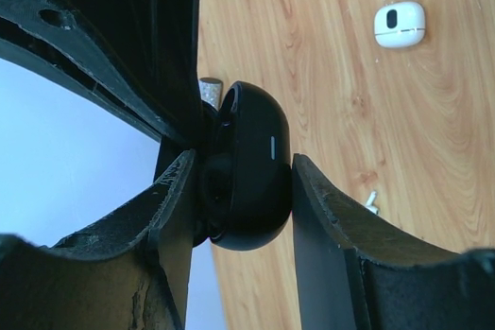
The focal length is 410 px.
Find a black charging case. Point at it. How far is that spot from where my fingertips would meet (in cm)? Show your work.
Where the fingertips would meet: at (246, 161), depth ~ 14.9 cm
Black charging case: at (255, 138), depth ~ 14.6 cm
Forward = object depth - fingertip depth = 14.6 - 14.9 = -0.3 cm
Right of the fingertips ~ 0.3 cm
Down from the fingertips ~ -0.9 cm
Straight-line distance = sqrt(forward**2 + right**2 + down**2) = sqrt((-0.3)**2 + 0.3**2 + (-0.9)**2) = 1.0 cm
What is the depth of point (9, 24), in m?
0.120
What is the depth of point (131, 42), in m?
0.138
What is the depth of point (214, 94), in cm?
70.2
